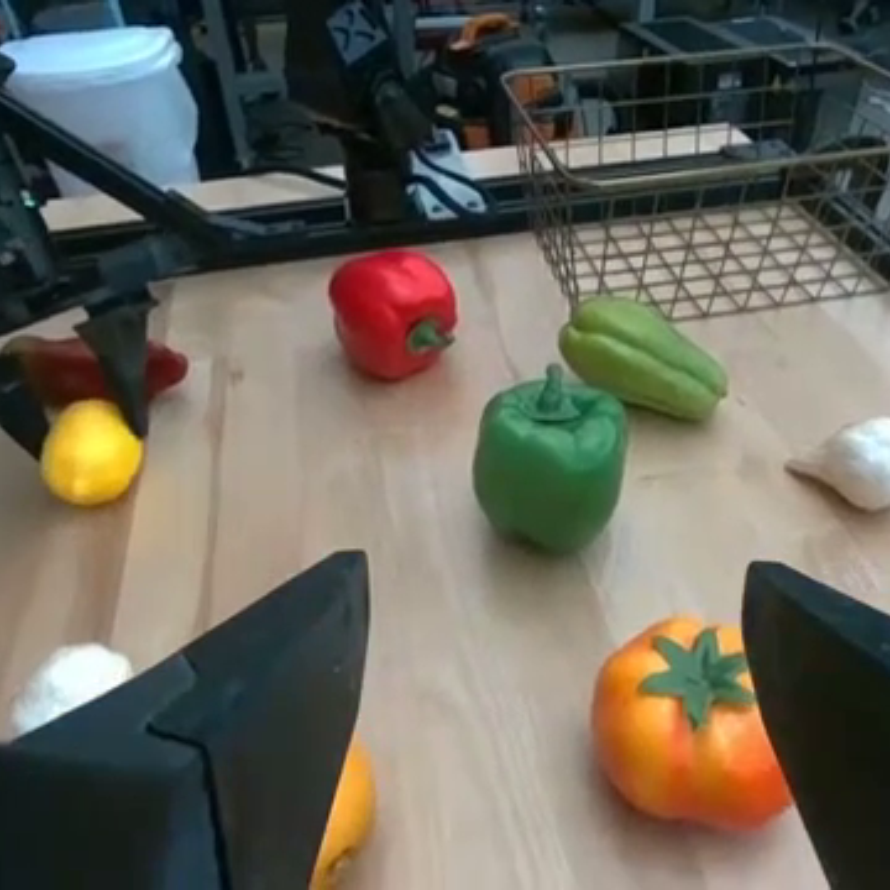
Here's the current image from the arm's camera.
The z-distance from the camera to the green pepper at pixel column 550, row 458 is 364 mm.
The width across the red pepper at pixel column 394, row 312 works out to 80 mm.
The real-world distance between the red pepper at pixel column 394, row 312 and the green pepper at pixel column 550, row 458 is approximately 179 mm.
